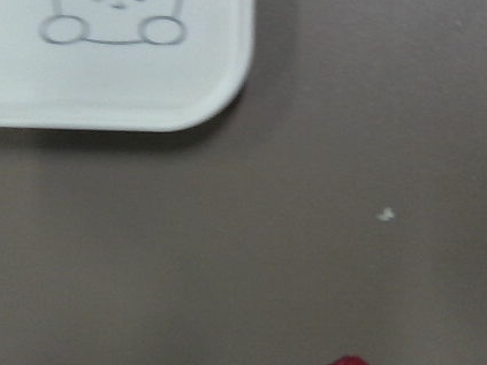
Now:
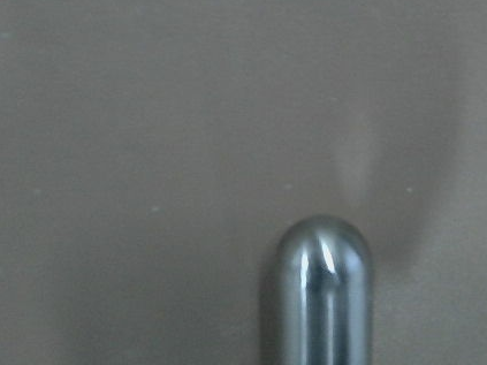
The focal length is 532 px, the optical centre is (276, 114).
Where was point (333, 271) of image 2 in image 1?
out of view
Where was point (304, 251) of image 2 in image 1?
out of view
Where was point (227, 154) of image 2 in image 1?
out of view
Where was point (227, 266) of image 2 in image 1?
out of view
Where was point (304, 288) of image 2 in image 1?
out of view
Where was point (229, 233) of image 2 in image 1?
out of view
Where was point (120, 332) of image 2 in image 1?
out of view
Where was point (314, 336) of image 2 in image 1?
out of view
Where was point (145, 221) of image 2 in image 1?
out of view
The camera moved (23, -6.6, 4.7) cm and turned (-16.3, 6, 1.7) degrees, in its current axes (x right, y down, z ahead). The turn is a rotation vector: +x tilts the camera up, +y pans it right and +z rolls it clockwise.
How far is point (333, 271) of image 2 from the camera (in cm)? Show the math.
Match in image 1: out of view, so can't triangulate
Depth: about 14.3 cm
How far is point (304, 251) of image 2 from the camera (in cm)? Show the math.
Match in image 1: out of view, so can't triangulate
Depth: about 14.7 cm
